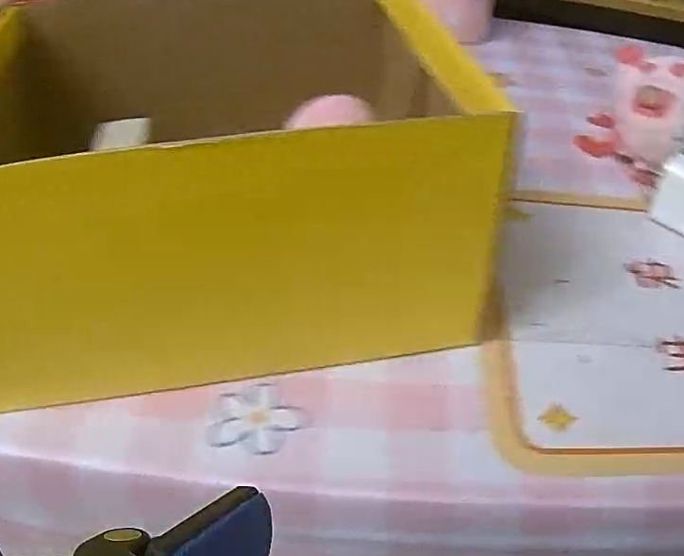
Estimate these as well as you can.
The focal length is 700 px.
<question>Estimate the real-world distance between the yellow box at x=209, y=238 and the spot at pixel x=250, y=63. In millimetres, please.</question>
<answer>Roughly 217 millimeters.</answer>
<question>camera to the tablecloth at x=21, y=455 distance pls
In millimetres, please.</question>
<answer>About 277 millimeters.</answer>
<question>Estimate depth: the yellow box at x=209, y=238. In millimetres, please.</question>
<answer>About 258 millimeters.</answer>
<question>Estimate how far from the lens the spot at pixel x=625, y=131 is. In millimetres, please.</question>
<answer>Roughly 443 millimeters.</answer>
